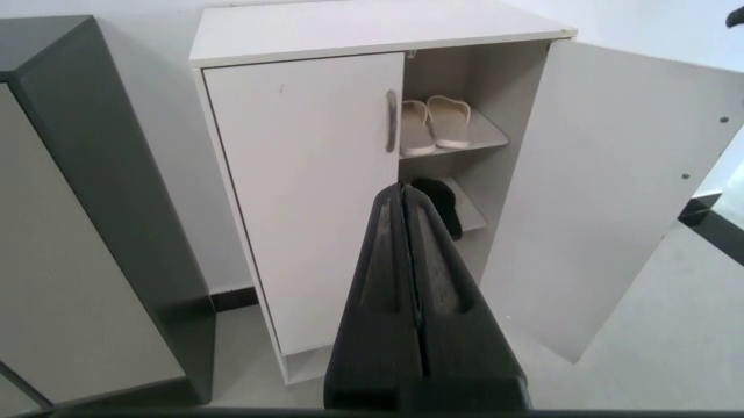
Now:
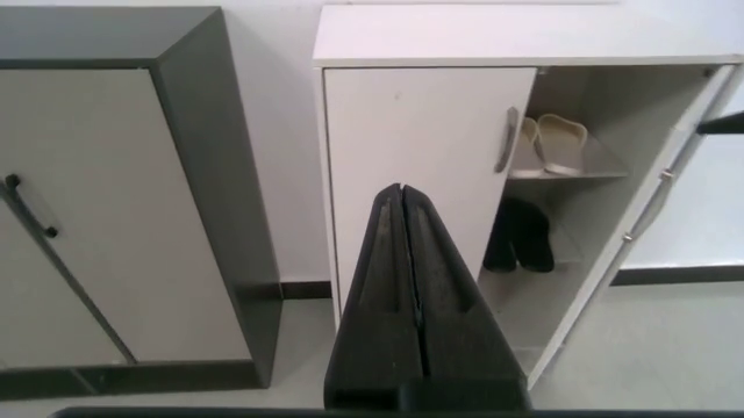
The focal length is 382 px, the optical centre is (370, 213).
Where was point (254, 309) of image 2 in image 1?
[183, 327]
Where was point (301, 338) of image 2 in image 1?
[238, 347]
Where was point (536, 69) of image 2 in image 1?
[404, 53]
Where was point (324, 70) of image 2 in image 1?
[203, 70]
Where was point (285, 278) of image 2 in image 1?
[214, 289]
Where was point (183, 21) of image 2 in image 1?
[48, 32]
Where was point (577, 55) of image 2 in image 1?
[437, 38]
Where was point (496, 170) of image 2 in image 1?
[388, 150]
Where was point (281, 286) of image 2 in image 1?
[212, 298]
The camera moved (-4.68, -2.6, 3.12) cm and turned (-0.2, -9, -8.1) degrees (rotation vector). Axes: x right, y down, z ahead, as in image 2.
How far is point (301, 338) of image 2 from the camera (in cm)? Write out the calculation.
Same point in image 1: (238, 347)
Lens distortion: small
Without the rotation = (238, 347) rotated by (0.2, 9, 8.1) degrees = (286, 325)
Parallax in x = 286 − 301 = -15 px
Pixels from centre = 286 − 370 = -84 px
Depth = (focal length × move right − pixels from centre × move ahead) / parallax = (382 × (-4.68) − (-84) × 3.12) / (-15) = (-1787.76 − (-262.08)) / (-15) = -1525.68 / (-15) = 101.7 cm
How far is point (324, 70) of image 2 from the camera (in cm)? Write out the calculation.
Same point in image 1: (203, 70)
Lens distortion: small
Without the rotation = (203, 70) rotated by (0.2, 9, 8.1) degrees = (290, 59)
Parallax in x = 290 − 324 = -34 px
Pixels from centre = 290 − 370 = -80 px
Depth = (focal length × move right − pixels from centre × move ahead) / parallax = (382 × (-4.68) − (-80) × 3.12) / (-34) = (-1787.76 − (-249.6)) / (-34) = -1538.16 / (-34) = 45.2 cm
